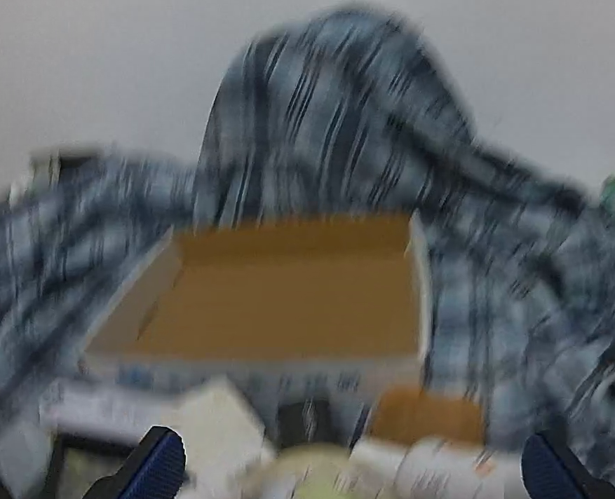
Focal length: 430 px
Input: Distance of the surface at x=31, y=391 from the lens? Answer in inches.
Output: 12
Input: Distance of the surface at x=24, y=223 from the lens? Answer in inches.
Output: 18
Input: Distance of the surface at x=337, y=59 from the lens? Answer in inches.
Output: 14
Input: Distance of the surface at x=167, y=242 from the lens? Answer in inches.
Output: 16
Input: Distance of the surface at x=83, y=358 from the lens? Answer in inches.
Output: 11
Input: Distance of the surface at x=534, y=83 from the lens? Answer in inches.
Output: 17
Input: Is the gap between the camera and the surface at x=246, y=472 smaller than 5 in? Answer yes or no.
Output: no
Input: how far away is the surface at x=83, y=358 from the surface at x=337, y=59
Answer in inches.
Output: 12
